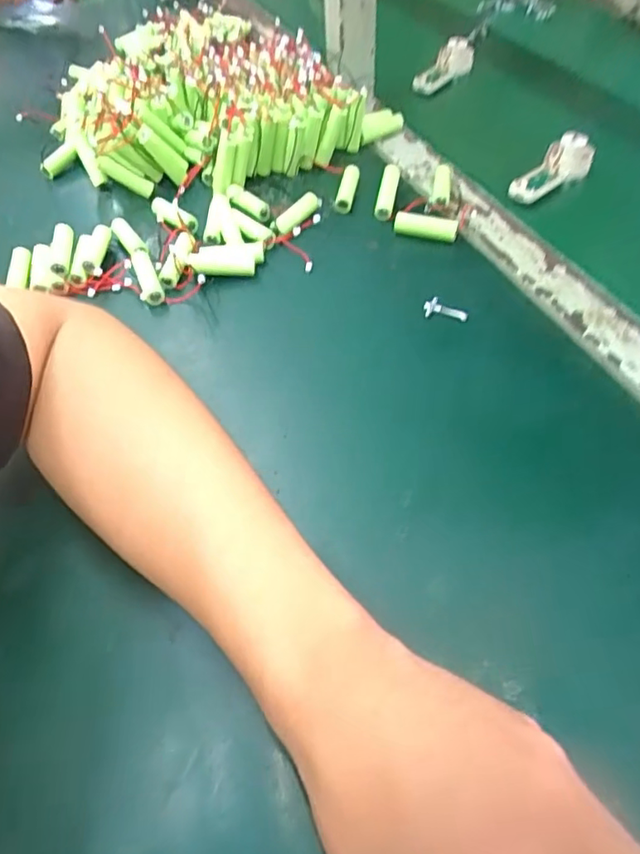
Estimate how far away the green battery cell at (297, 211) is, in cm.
46.4
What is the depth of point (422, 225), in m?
0.444
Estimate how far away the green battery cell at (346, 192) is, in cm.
48.9
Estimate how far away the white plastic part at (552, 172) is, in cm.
49.0
